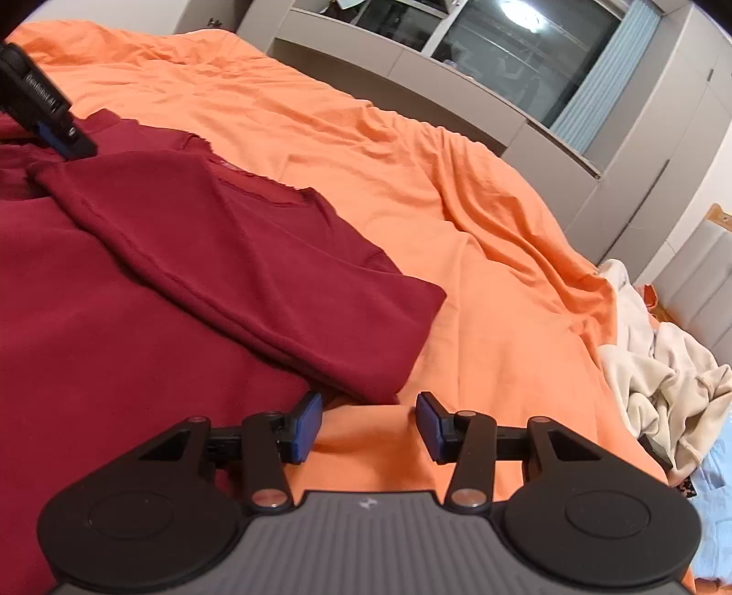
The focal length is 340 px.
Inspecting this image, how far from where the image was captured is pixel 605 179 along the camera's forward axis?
127.1cm

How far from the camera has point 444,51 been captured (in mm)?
1792

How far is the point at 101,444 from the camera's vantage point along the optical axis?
0.09m

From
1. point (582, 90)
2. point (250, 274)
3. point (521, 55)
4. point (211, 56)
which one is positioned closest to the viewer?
point (250, 274)

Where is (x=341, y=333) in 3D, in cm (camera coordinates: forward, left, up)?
(19.9, 1.7, -0.9)

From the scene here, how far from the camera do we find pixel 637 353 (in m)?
0.43

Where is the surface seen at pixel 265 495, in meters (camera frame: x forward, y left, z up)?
(0.058, 0.020, -0.034)

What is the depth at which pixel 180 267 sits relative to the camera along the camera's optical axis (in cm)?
16.7

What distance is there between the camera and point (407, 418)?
0.17 metres

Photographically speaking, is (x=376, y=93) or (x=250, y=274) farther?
(x=376, y=93)

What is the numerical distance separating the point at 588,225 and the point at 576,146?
596 millimetres

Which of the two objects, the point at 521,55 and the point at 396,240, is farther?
the point at 521,55

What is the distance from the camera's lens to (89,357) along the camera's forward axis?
0.10 meters

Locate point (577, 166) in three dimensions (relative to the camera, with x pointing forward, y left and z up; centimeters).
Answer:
(129.5, -100.1, 73.2)

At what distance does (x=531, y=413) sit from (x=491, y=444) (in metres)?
0.17

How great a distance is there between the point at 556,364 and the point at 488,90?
1520 millimetres

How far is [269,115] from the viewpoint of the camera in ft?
1.90

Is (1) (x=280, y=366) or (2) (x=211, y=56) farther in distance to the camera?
(2) (x=211, y=56)

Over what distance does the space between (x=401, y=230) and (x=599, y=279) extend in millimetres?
415

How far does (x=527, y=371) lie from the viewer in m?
0.25

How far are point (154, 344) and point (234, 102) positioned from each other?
2.342 ft

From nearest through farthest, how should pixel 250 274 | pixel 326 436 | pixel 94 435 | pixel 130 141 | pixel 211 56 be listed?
pixel 94 435 < pixel 326 436 < pixel 250 274 < pixel 130 141 < pixel 211 56

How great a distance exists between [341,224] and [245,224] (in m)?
0.11
